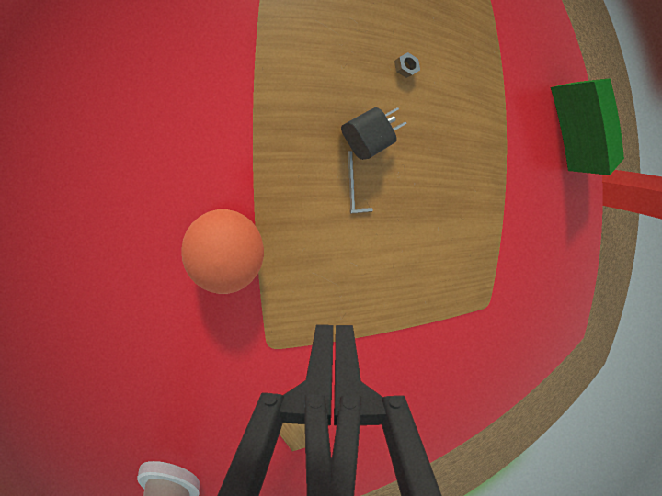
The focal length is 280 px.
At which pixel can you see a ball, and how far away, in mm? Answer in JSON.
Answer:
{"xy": [222, 251], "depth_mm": 152}

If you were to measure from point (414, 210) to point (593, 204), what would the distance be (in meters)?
0.430

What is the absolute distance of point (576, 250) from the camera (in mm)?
357

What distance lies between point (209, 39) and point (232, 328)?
0.795 feet

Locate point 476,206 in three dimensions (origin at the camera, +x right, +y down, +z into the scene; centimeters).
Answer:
(15.2, -4.4, 26.1)

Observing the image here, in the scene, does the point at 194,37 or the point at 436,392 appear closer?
the point at 194,37

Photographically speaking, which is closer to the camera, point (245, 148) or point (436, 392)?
point (245, 148)

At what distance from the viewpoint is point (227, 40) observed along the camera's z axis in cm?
16.5

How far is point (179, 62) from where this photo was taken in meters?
0.159

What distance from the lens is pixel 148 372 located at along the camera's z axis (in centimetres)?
21.1

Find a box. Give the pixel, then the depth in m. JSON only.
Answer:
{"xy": [589, 126], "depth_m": 0.232}

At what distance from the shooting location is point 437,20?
0.200m

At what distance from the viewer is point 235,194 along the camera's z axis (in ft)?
0.654

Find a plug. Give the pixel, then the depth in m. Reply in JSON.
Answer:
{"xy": [370, 132], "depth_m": 0.184}

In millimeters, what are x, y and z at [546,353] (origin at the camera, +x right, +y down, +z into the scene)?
(428, 209, 409)

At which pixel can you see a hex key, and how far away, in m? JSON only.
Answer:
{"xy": [351, 188], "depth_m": 0.218}

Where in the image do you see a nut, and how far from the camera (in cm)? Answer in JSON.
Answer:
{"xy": [411, 63], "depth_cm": 20.2}

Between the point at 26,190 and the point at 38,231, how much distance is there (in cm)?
4.0

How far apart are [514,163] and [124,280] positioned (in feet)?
1.361

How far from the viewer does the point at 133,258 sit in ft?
0.613

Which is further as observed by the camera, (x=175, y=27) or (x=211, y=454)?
(x=211, y=454)

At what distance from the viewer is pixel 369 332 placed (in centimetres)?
26.1
